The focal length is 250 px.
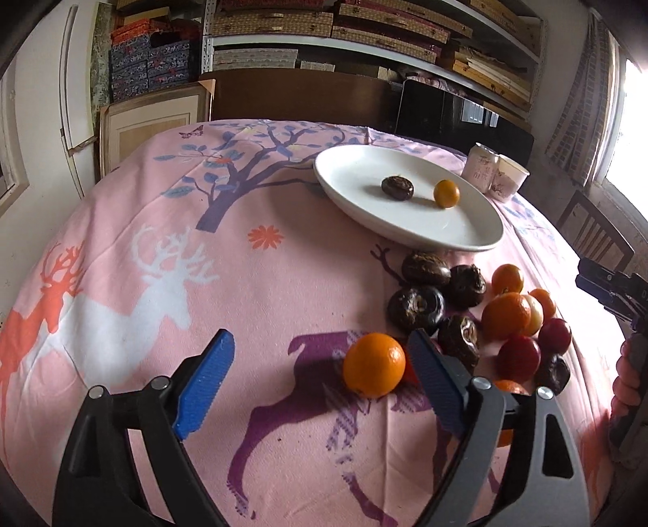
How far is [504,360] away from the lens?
140 millimetres

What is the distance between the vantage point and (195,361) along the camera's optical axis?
0.268ft

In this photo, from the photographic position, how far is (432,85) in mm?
927

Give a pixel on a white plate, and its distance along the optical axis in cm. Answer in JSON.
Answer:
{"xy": [465, 227], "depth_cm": 28.1}

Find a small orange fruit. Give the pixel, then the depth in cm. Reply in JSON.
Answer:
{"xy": [447, 194], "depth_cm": 29.5}

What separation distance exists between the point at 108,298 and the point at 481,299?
12.24 inches

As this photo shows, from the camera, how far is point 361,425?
0.401 feet

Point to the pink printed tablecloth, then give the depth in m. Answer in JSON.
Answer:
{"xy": [163, 252], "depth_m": 0.189}

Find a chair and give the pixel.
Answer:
(594,230)

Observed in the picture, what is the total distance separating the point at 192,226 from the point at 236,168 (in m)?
0.140

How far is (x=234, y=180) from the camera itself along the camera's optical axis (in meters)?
0.294

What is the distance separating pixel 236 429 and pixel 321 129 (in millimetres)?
553

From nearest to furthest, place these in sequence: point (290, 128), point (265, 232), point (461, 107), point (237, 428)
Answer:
point (237, 428)
point (265, 232)
point (290, 128)
point (461, 107)

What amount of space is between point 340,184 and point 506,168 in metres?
0.347

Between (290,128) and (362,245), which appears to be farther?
(290,128)

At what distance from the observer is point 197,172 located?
30.2 centimetres

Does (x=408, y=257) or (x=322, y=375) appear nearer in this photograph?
(x=322, y=375)

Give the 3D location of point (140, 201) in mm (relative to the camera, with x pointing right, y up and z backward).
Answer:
(-212, 77, -231)

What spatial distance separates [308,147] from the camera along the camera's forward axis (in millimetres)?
413

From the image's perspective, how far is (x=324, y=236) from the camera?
234 millimetres

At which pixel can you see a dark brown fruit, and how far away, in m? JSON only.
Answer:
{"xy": [397, 187], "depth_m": 0.290}

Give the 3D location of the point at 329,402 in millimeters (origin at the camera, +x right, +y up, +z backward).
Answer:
(5, -79, -131)
